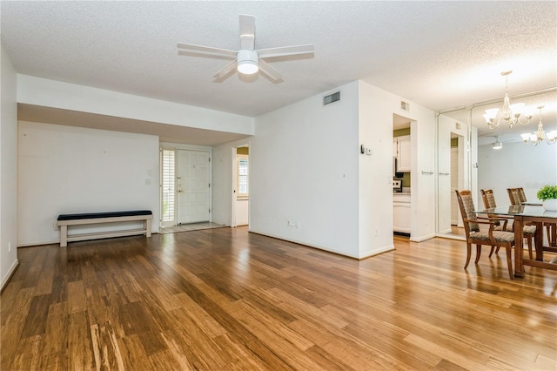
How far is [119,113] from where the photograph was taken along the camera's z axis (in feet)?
14.8

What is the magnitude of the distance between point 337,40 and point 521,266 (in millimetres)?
3378

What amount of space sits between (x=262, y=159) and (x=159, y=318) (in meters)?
4.20

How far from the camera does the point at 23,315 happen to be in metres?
2.28

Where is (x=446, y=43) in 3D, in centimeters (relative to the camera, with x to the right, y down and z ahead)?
(185, -157, 289)

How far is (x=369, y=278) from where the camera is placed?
3.19m

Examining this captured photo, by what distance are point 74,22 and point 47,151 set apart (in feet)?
12.2

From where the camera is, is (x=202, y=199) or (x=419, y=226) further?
(x=202, y=199)

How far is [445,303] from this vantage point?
8.18 ft

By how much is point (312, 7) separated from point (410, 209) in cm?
448

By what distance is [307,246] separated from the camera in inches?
189

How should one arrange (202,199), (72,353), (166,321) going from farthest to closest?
1. (202,199)
2. (166,321)
3. (72,353)

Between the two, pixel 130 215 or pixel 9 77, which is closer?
pixel 9 77

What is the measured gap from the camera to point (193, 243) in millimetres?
5129

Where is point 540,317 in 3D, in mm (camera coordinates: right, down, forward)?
(2222, 1117, 2215)

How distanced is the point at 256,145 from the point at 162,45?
11.1ft

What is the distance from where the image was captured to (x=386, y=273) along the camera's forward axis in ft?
11.1

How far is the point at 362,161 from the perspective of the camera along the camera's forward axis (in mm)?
4043

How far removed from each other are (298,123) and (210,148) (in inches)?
149

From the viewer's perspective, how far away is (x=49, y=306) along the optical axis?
248 cm

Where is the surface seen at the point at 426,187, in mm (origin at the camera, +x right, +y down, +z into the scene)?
(3045, 45, 5398)

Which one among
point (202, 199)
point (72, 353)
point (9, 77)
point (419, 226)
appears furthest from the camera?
point (202, 199)

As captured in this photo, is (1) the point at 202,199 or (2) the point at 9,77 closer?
(2) the point at 9,77
